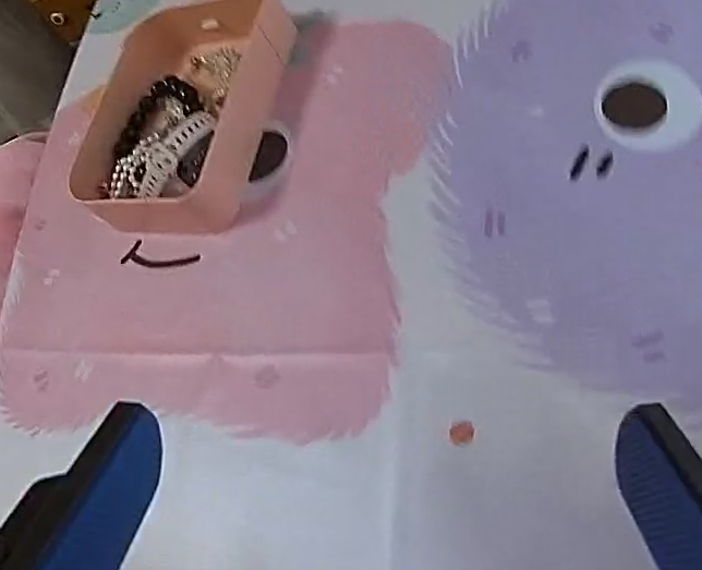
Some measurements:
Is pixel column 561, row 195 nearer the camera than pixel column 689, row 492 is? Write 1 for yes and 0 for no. 0
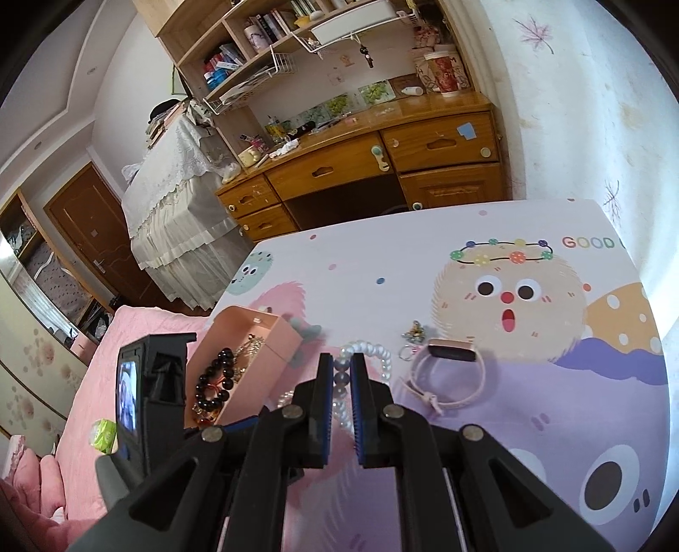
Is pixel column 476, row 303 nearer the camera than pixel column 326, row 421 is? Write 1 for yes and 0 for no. 0
